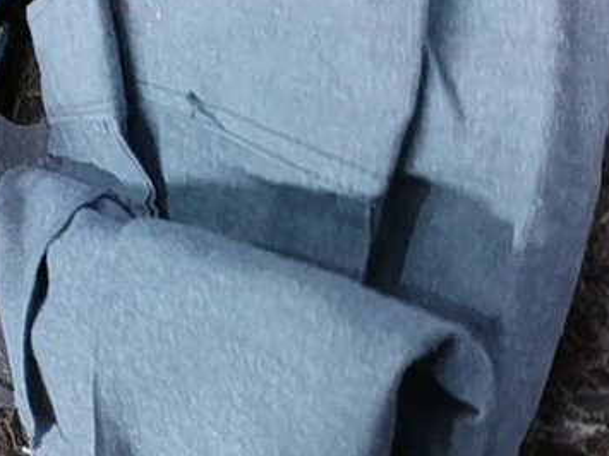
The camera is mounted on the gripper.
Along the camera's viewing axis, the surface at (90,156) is 20.2 cm out.
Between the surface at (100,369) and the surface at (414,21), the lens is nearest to the surface at (414,21).
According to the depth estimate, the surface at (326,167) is 12.4 cm from the camera.
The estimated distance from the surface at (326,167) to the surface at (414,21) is 3.7 cm.
